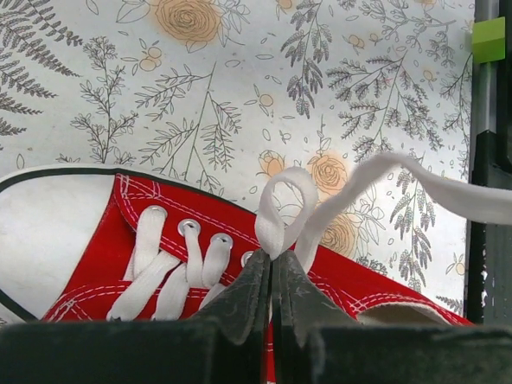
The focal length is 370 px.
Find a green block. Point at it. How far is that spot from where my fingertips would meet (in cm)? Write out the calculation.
Where the fingertips would meet: at (276, 258), depth ≈ 14.9 cm
Green block: at (487, 36), depth ≈ 32.4 cm
Forward = object depth − fingertip depth = 32.4 − 14.9 = 17.5 cm
Right of the fingertips ≈ 18.3 cm
Down from the fingertips ≈ -17.2 cm
Straight-line distance = √(forward² + right² + down²) = √(17.5² + 18.3² + (-17.2)²) = 30.6 cm
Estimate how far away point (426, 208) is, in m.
0.267
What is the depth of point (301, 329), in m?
0.071
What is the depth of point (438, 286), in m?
0.252
